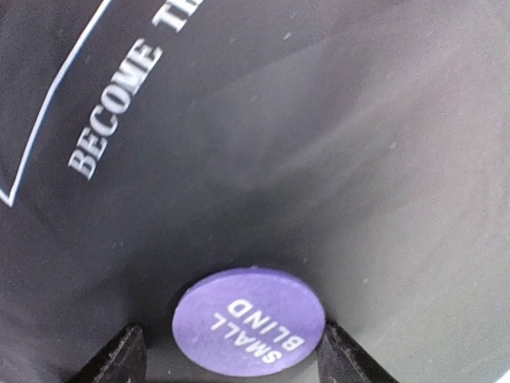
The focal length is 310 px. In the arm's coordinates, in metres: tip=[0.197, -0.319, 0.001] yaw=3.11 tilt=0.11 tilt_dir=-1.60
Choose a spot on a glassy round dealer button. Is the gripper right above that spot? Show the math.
Glassy round dealer button: at (246, 321)
Spot straight below the gripper: (232, 341)
Offset right in the image ≈ 0.005 m
Offset up in the image ≈ 0.015 m
Image right, in the arm's axes = (cos(yaw), sin(yaw)) = (cos(3.11), sin(3.11)) = (-1.000, 0.032)
Image up, in the arm's axes = (-sin(yaw), cos(yaw)) = (-0.032, -1.000)
Move = offset right · image right + offset up · image up = 0.005 · (-1.000, 0.032) + 0.015 · (-0.032, -1.000) = (-0.005, -0.015) m
Target = tip + move = (0.197, -0.319) + (-0.005, -0.015) = (0.192, -0.334) m
Length of the move = √((-0.005)² + (-0.015)²) = 0.016 m
Lined up (within 0.02 m)? 0.016 < 0.02, so yes
